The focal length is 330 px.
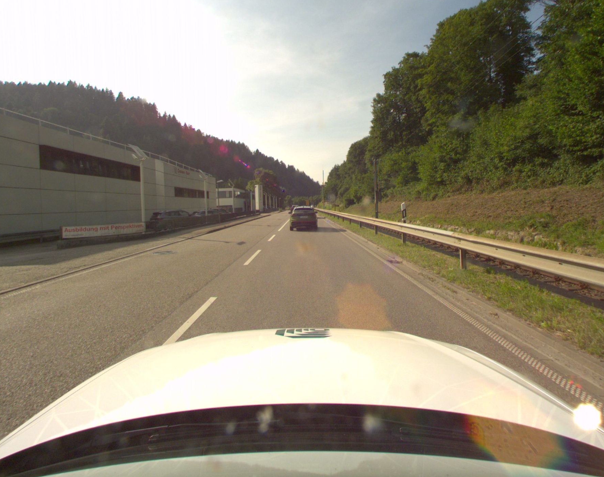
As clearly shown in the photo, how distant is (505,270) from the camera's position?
6.71 m

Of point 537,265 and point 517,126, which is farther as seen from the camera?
point 517,126

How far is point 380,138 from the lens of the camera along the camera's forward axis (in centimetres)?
6846

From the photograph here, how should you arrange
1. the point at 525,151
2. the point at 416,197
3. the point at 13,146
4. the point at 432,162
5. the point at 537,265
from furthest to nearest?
1. the point at 416,197
2. the point at 432,162
3. the point at 525,151
4. the point at 13,146
5. the point at 537,265

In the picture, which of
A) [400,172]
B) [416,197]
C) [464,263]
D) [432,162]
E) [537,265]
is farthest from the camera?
[400,172]

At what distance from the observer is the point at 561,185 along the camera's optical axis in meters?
17.6

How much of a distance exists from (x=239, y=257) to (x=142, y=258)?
2.90m

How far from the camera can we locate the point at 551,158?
19.7 meters

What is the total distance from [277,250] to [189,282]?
497 cm

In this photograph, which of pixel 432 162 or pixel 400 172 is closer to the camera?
pixel 432 162

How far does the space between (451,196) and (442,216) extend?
706 cm

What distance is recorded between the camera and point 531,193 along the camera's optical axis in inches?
747

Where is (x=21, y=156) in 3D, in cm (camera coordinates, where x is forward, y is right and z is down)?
(1817, -1594, -459)

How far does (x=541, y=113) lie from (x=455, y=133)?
42.5 feet

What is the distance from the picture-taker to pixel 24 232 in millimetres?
18256

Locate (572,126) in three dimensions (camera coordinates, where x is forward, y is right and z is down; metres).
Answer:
(14.38, 11.97, -4.92)

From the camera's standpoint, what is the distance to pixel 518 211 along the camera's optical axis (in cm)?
1796

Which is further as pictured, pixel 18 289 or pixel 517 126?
pixel 517 126

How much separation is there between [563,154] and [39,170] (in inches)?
1185

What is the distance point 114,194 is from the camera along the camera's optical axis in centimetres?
2678

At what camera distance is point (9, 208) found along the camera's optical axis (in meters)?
17.6

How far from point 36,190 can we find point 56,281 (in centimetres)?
1664

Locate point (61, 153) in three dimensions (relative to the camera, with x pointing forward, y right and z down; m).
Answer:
(21.59, -16.18, -5.66)
